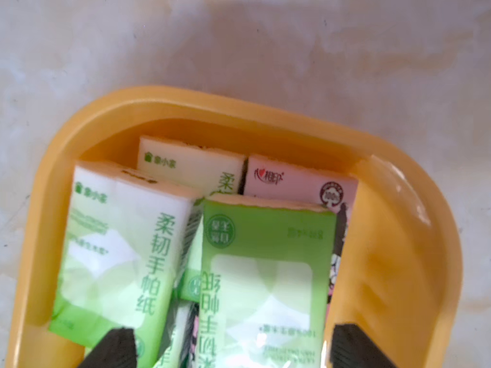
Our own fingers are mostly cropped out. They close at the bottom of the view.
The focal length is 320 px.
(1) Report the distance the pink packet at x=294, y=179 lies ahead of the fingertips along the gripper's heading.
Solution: ~0.07 metres.
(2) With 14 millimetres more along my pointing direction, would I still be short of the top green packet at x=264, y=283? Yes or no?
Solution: Yes.
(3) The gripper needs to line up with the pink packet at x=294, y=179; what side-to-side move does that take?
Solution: Right 0.03 metres.
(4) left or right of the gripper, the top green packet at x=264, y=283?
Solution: Right.
